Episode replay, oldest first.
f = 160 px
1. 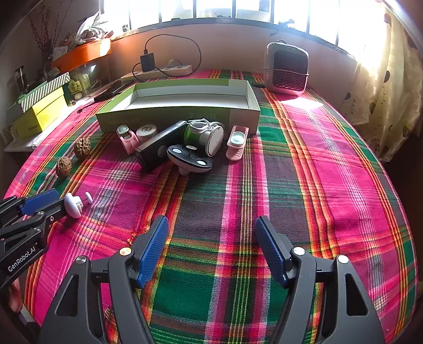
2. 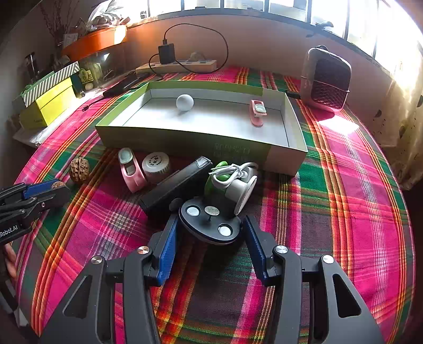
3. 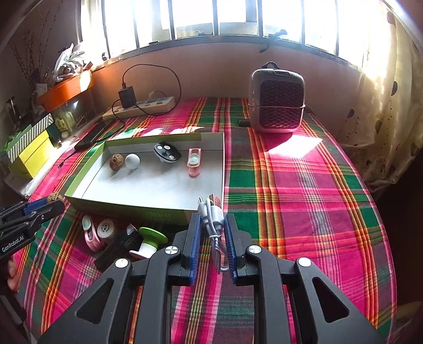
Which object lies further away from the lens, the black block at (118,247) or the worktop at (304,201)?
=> The worktop.
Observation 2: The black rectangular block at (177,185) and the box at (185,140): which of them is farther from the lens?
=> The box.
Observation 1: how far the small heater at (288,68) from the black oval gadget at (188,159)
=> 34.2 cm.
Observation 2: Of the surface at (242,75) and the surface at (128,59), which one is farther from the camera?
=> The surface at (128,59).
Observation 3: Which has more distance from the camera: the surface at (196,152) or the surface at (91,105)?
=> The surface at (91,105).
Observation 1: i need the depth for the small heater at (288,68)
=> 29.6 cm.
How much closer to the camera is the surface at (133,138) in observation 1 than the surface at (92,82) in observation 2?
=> 24.3 cm.
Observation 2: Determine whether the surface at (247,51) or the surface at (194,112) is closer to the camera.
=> The surface at (194,112).
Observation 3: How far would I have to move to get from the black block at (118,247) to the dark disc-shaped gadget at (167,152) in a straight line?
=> 16.5 cm.
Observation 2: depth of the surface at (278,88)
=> 33.7 cm.
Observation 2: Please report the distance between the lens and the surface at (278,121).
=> 22.4 cm.
